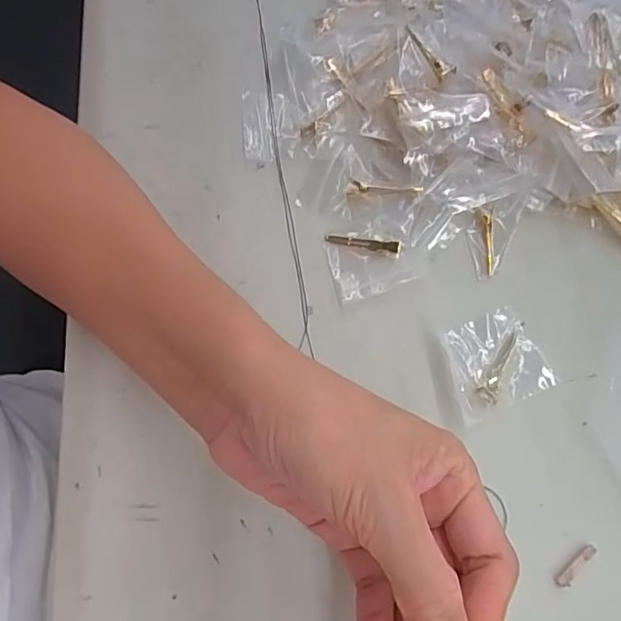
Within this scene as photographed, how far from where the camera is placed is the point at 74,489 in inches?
10.42

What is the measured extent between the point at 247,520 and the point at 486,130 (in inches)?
9.76

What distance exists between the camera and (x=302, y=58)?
13.59 inches

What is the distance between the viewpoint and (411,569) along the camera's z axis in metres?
0.16

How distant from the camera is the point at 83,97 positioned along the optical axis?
0.36m

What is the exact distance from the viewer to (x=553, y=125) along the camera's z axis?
31.0 cm

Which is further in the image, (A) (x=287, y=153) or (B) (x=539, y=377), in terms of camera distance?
(A) (x=287, y=153)

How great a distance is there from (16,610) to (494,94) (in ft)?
1.29

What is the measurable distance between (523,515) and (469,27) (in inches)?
11.21

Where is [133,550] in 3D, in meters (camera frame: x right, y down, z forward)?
(-0.084, 0.114, 0.256)

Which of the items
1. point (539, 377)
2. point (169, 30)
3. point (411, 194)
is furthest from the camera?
point (169, 30)

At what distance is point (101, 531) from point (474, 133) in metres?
0.29

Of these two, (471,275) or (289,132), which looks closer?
(471,275)

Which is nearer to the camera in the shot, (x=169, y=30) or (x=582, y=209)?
(x=582, y=209)

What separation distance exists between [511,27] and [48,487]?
1.330 feet

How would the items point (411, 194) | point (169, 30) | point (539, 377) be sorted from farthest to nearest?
1. point (169, 30)
2. point (411, 194)
3. point (539, 377)

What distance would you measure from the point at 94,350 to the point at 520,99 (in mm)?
284

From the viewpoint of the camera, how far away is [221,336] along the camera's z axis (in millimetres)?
201

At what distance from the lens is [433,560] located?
0.17 metres

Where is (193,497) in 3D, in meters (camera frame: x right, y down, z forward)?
(-0.058, 0.092, 0.264)

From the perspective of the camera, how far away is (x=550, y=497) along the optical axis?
26.6cm

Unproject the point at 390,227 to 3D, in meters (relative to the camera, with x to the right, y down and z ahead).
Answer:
(0.046, -0.048, 0.312)

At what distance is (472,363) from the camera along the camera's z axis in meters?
0.29
